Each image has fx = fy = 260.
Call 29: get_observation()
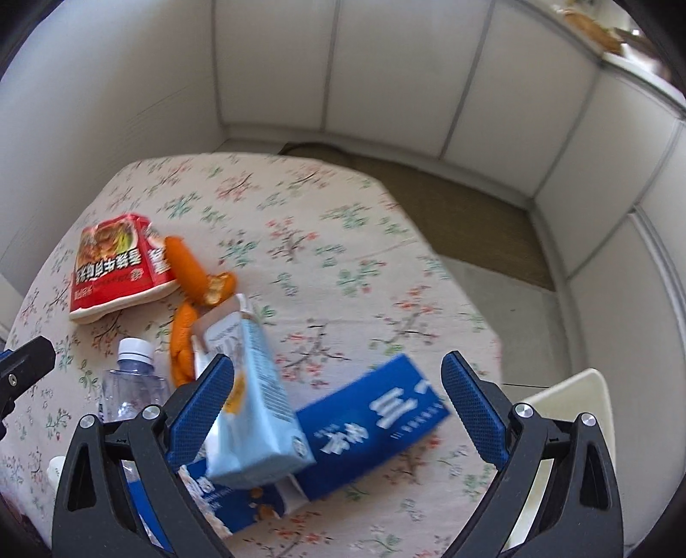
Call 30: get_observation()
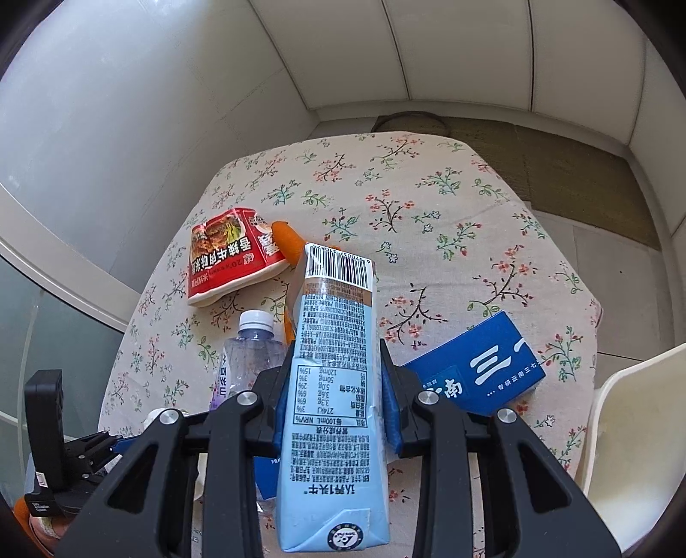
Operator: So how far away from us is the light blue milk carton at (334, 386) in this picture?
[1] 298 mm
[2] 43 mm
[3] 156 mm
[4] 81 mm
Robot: [4] 81 mm
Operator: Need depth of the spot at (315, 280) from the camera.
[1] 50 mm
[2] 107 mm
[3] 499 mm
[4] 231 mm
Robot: [2] 107 mm
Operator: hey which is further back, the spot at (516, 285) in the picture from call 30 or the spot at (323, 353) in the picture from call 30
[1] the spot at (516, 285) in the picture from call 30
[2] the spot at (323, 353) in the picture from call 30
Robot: [1] the spot at (516, 285) in the picture from call 30
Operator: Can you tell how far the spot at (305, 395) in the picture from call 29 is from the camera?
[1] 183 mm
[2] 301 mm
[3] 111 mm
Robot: [1] 183 mm
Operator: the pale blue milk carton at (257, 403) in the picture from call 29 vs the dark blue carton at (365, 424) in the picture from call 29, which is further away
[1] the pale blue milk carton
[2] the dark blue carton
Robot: [2] the dark blue carton
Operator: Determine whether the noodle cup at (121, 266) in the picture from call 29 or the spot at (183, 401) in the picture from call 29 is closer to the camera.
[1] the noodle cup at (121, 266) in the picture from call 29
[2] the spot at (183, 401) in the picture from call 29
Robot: [2] the spot at (183, 401) in the picture from call 29
